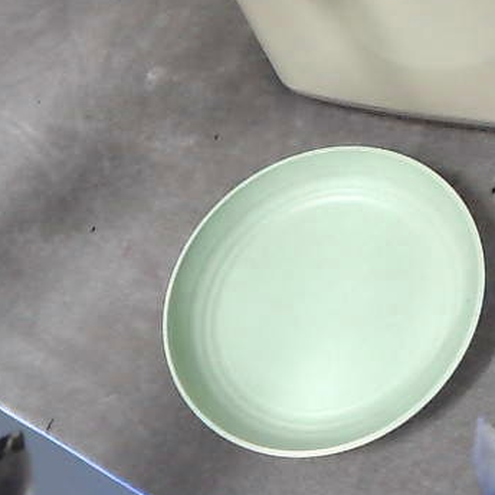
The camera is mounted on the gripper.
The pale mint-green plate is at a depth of 402 mm.
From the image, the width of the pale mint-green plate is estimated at 198 mm.
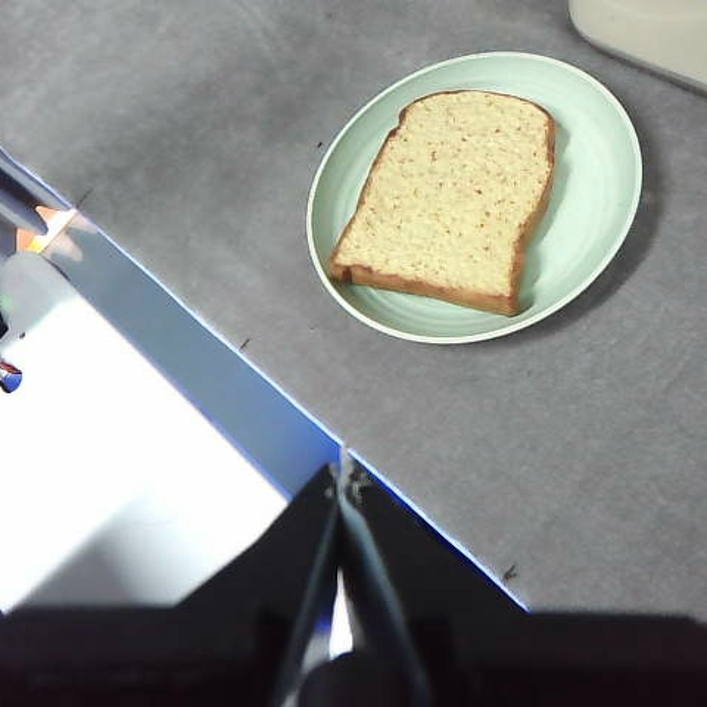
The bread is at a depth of 401 mm.
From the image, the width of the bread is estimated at 112 mm.
